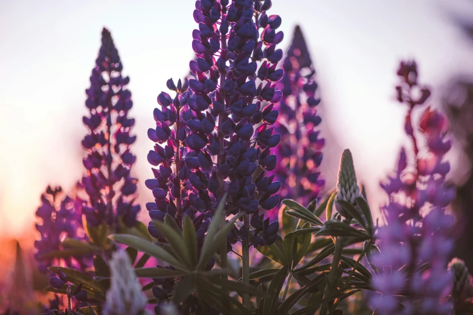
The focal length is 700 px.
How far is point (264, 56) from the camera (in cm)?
82.2
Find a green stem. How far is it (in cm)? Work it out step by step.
Pixel: (245, 260)
Edge pixels: (245, 213), (246, 306)
Size in the image = sqrt((246 - 245)^2 + (306 - 213)^2) = 93 px
Physical size ≈ 9.8 cm
Depth = focal length * physical size / size in the image = 700 * 9.8 / 93 = 73.8 cm
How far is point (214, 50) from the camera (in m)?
0.762
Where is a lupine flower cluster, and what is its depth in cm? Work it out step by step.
Pixel: (416, 216)
Edge pixels: (412, 314), (416, 66)
Size in the image = sqrt((416 - 412)^2 + (314 - 66)^2) = 248 px
Physical size ≈ 21.1 cm
Depth = focal length * physical size / size in the image = 700 * 21.1 / 248 = 59.6 cm
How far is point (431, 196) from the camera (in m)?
0.587
